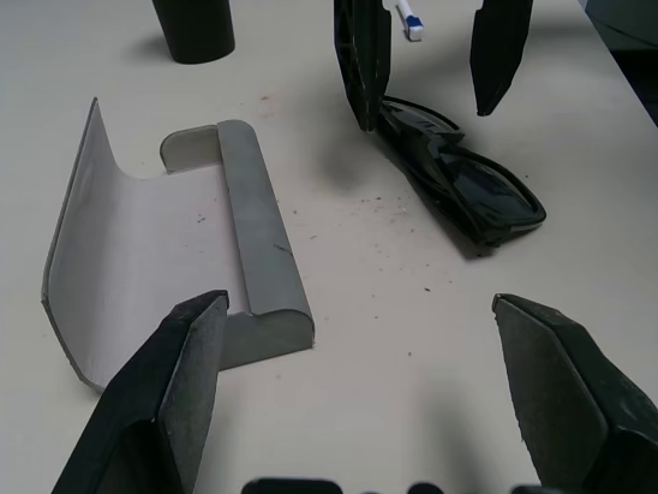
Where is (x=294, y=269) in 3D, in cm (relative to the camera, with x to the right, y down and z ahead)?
(-1.3, 0.9, 18.5)

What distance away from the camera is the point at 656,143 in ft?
0.844

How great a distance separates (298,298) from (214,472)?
0.064 meters

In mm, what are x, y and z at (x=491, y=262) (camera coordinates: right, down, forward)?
(70, 7, 203)

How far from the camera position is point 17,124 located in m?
0.358

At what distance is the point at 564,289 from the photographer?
188 mm

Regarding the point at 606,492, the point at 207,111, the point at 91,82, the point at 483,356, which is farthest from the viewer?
the point at 91,82

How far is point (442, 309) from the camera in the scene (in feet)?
0.610

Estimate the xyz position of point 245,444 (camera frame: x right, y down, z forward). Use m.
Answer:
(-0.027, 0.064, 0.151)

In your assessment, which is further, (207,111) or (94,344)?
(207,111)

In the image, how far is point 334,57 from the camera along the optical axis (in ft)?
1.299

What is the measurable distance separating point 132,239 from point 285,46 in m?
0.268

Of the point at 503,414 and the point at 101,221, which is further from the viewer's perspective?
the point at 101,221

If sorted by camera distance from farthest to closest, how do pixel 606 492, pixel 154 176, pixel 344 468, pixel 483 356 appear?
pixel 154 176
pixel 483 356
pixel 344 468
pixel 606 492

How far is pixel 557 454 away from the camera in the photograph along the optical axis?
0.086 meters

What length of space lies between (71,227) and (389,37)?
0.154 m

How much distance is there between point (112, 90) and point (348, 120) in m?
0.215

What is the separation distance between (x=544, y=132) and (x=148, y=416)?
0.889ft

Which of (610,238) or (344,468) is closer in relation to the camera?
(344,468)

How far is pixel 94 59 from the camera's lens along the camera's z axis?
17.81 inches

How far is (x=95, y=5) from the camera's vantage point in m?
0.620

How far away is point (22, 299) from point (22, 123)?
0.703 ft

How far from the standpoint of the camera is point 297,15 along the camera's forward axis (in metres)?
0.494
